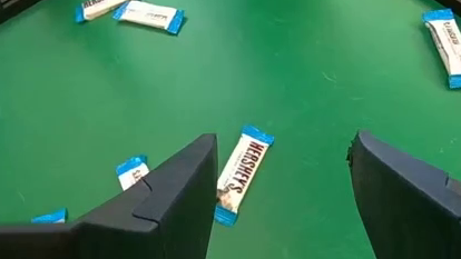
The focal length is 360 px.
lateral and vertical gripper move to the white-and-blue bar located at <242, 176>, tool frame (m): left: 0.023, then down: 0.145
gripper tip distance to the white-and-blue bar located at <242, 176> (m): 0.243
